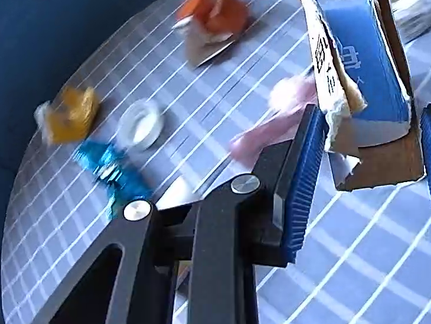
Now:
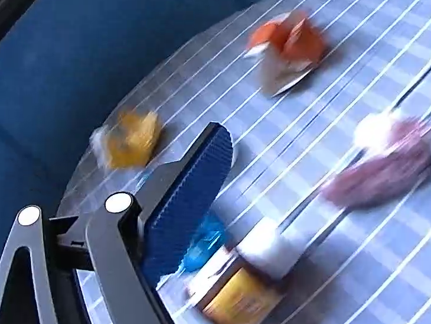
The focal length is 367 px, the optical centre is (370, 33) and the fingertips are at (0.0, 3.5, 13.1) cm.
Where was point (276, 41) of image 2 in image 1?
[199, 14]
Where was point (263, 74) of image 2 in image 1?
[188, 46]
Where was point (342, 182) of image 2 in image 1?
[251, 142]
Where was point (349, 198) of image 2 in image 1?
[257, 157]
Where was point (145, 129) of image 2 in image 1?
[84, 104]
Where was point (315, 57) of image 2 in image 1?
[238, 28]
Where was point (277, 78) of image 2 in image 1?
[201, 49]
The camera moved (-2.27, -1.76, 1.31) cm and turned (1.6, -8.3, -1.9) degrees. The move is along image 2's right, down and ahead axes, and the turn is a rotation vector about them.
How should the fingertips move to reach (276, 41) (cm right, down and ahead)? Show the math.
Same point in image 1: (199, 14)
Lens distortion: too large to triangulate
Depth by eye ≈ 27.9 cm
Right of the camera ≈ -7.4 cm
Down from the camera ≈ 0.6 cm
Offset = (right, down, depth) − fingertips = (-7.4, 0.6, 27.9) − (0.0, 3.5, 13.1) = (-7.4, -2.9, 14.8) cm
Between the fingers? no
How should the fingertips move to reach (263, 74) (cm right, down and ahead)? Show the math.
Same point in image 1: (188, 46)
Lens distortion: noticeable, but triangulation still works here
Without the rotation = (188, 46) rotated by (-1.6, 8.3, 1.9) degrees = (250, 50)
Disparity in y = 50 − 74 = -24 px
Pixels from centre = 50 − 33 = 17 px
Depth = (focal length × move down − pixels from centre × move ahead) ÷ disparity = (367 × (-1.76) − 17 × 1.31) ÷ (-24) = (-645.92 − 22.27) ÷ (-24) = -668.19 ÷ (-24) = 27.8 cm
Right of the camera ≈ -8.4 cm
Down from the camera ≈ 3.2 cm
Offset = (right, down, depth) − fingertips = (-8.4, 3.2, 27.8) − (0.0, 3.5, 13.1) = (-8.4, -0.3, 14.7) cm
Between the fingers? no
